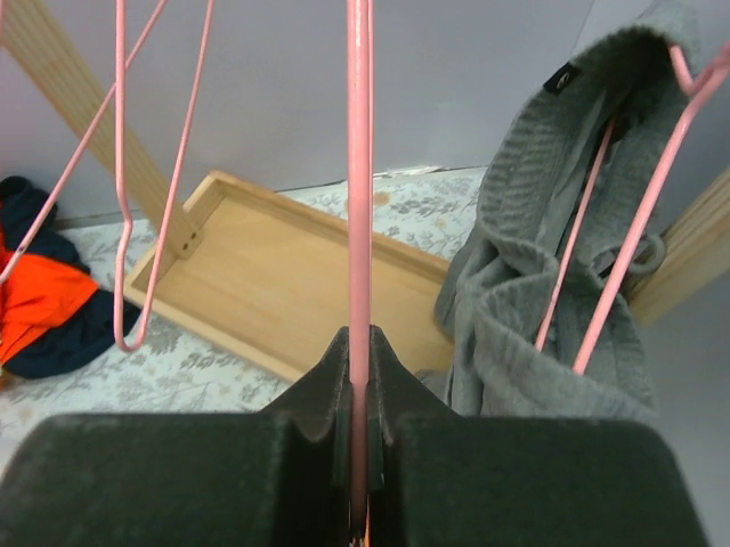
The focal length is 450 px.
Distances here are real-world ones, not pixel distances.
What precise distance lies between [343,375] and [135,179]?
52.9cm

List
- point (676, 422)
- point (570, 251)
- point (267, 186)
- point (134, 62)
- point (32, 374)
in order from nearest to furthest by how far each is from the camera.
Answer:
point (570, 251)
point (676, 422)
point (134, 62)
point (32, 374)
point (267, 186)

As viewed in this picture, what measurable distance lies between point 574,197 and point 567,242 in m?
0.033

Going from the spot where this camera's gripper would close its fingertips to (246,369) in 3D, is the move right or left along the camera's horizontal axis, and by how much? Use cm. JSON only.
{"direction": "left", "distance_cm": 15.9}

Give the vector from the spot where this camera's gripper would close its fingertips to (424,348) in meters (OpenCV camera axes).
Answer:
(0.082, 0.075, 0.456)

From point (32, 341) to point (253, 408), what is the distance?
30.6 centimetres

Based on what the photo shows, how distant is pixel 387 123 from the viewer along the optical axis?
2.220 ft

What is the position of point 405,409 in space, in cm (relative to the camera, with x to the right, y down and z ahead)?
(0.7, 2.3, 8.0)

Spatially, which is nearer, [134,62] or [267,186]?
[134,62]

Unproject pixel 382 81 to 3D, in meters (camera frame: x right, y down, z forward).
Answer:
(0.024, -0.270, 0.611)

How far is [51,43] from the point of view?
384 millimetres

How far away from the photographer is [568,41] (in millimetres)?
584

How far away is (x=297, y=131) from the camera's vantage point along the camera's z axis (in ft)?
2.198

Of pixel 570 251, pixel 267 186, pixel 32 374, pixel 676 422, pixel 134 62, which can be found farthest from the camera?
pixel 267 186

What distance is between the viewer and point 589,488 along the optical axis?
3.1cm

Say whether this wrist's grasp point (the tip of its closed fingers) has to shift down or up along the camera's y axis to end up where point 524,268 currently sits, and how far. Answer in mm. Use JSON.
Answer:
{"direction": "up", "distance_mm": 25}

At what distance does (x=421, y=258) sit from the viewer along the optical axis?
62.2cm

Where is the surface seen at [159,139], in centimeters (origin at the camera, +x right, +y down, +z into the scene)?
(-29.6, -20.0, 63.9)

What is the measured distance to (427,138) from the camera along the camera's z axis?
0.712 metres

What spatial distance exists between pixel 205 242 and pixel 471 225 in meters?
0.415

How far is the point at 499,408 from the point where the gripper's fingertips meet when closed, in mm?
78

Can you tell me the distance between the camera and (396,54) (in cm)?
57.7

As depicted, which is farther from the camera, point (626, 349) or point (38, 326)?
point (38, 326)

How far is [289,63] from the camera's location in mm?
572

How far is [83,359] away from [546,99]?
0.646 m

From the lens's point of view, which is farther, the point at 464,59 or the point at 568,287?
the point at 464,59

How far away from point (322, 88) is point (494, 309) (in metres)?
0.494
